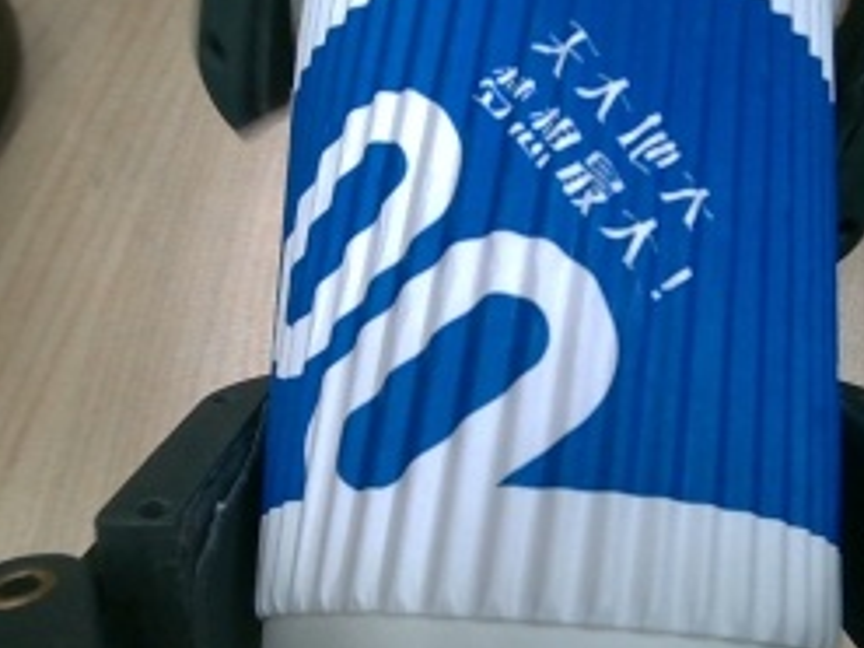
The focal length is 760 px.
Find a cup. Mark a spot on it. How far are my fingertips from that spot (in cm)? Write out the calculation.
Where the fingertips would meet: pixel (528, 425), depth ~ 11.2 cm
Cup: pixel (554, 366), depth ~ 6.0 cm
Ahead = object depth - fingertip depth = 6.0 - 11.2 = -5.2 cm
Right of the fingertips ~ -0.3 cm
Down from the fingertips ~ -0.8 cm
Straight-line distance = sqrt(ahead**2 + right**2 + down**2) = sqrt((-5.2)**2 + (-0.3)**2 + (-0.8)**2) = 5.3 cm
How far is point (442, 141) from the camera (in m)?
0.064
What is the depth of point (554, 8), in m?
0.063
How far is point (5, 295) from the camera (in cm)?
15.9
